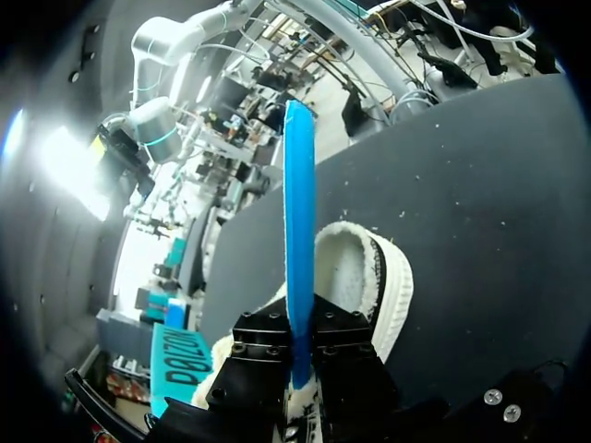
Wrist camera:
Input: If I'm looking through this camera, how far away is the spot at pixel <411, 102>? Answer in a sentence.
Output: It's 0.656 m away.
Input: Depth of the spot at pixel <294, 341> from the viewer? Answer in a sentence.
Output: It's 0.079 m away.
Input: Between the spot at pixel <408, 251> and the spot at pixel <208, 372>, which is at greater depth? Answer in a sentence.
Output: The spot at pixel <208, 372> is deeper.
